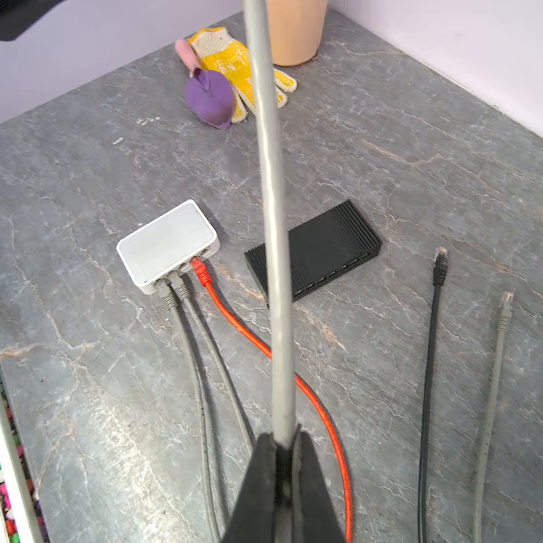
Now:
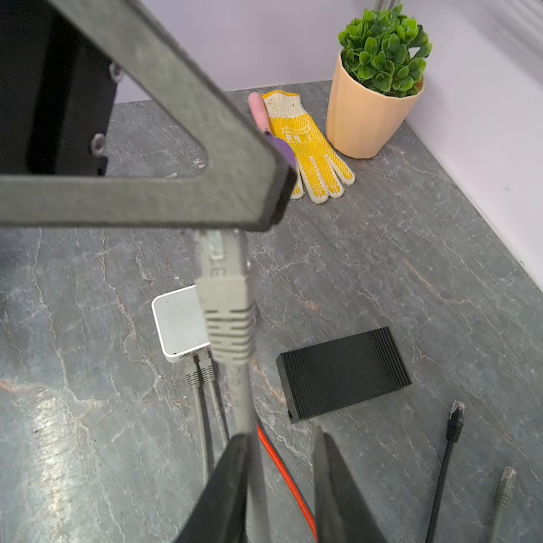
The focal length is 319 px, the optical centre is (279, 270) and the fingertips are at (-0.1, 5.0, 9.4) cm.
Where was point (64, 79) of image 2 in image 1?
out of view
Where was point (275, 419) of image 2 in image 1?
[256, 314]
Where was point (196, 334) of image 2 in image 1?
[162, 260]
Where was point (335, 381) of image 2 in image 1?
[305, 264]
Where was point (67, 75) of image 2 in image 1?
out of view
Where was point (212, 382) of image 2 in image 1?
[187, 298]
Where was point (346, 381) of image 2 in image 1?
[314, 259]
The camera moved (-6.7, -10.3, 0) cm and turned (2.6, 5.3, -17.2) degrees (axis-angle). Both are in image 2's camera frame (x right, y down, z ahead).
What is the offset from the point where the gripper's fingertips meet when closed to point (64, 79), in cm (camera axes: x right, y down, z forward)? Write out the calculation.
Same point in image 1: out of view, so can't triangulate
Depth by eye: about 8.0 cm
Right of the camera: about -5.5 cm
Down from the camera: about -4.5 cm
From the fingertips = (right, down, depth) - fingertips = (-5.5, -4.5, 8.0) - (-0.1, 5.0, 9.4) = (-5.4, -9.5, -1.4) cm
Is that point where the fingertips would close? no
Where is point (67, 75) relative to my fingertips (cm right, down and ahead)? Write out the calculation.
Same point in image 1: out of view, so can't triangulate
Depth by eye: about 8.0 cm
Right of the camera: about -5.4 cm
Down from the camera: about -4.6 cm
From the fingertips = (right, down, depth) - fingertips = (-5.4, -4.6, 8.0) - (-0.1, 5.0, 9.4) = (-5.3, -9.6, -1.4) cm
Is that point where the fingertips would close? no
